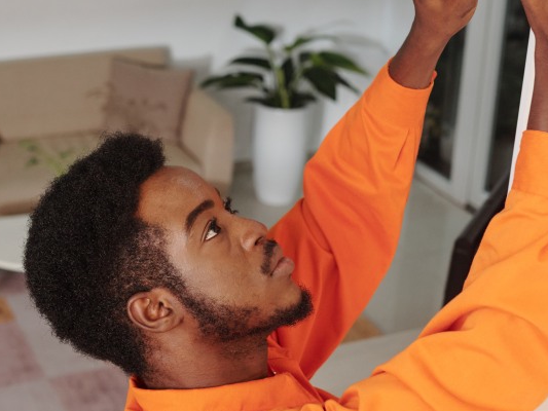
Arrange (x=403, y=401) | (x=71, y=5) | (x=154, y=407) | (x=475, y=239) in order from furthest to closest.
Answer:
(x=71, y=5) → (x=475, y=239) → (x=154, y=407) → (x=403, y=401)

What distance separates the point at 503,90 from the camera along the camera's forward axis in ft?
16.5

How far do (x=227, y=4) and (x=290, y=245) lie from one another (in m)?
4.08

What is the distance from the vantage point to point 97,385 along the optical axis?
3.74 m

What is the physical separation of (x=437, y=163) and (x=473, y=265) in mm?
4648

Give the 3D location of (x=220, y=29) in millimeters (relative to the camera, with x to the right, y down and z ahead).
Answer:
(-287, -945, 5466)

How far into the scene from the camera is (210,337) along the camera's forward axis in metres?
1.32

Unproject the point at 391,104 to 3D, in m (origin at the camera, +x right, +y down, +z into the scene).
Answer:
(0.14, -0.12, 1.25)

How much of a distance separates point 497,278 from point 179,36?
15.1 feet

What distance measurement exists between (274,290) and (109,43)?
4.18m

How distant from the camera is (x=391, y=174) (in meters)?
1.32

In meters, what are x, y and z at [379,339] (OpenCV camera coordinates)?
(0.28, 0.35, 2.73)

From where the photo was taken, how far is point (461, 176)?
5.34 m

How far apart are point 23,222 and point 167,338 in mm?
3023

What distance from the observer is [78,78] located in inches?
199

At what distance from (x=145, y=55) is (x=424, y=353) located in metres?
4.41

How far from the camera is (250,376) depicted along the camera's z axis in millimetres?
1383

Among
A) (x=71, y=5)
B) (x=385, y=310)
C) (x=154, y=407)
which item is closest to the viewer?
(x=154, y=407)

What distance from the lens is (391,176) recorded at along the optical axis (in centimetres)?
132

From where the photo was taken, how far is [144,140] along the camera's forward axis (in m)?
1.41

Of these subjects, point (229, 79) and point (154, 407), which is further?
point (229, 79)

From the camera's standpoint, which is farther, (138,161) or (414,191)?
(414,191)

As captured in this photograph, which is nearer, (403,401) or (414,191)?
(403,401)
